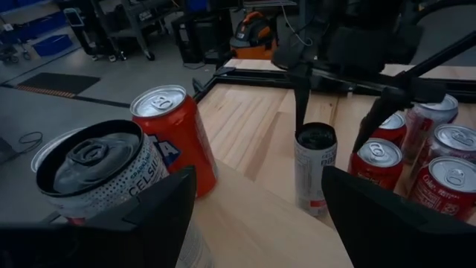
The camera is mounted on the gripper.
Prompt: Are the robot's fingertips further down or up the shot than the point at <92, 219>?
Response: up

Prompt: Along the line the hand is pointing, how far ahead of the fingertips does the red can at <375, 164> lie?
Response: approx. 18.4 centimeters

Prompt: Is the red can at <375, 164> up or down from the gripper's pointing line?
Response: down

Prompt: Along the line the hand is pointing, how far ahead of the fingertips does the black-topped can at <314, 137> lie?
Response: approx. 20.4 centimeters

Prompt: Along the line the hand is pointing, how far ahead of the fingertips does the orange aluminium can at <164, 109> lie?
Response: approx. 11.7 centimeters

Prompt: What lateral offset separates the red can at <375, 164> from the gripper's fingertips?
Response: right by 16.6 centimeters

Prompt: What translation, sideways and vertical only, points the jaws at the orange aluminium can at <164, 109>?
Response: left by 7.8 centimeters / up by 0.4 centimeters

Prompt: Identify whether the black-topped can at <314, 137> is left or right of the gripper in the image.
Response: right

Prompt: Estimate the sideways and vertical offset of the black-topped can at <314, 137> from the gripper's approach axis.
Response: right by 8.9 centimeters / down by 5.5 centimeters

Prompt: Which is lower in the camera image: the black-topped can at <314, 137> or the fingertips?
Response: the fingertips

